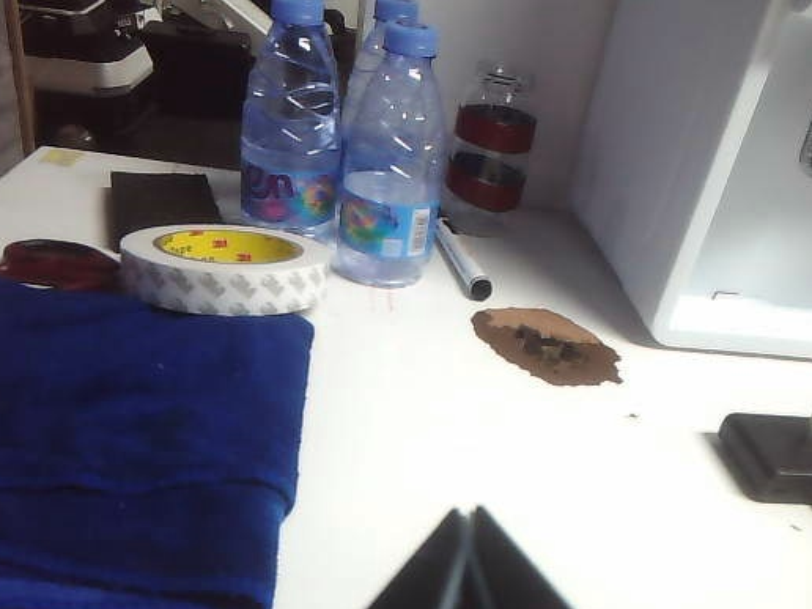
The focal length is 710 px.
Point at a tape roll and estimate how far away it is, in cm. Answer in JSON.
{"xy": [235, 271], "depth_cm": 39.0}
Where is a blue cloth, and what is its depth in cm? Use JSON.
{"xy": [126, 430], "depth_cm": 28.6}
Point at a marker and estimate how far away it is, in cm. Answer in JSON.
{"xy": [476, 284], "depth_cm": 50.4}
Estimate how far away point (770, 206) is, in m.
0.468
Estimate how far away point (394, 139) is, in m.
0.457
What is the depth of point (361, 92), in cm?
50.0
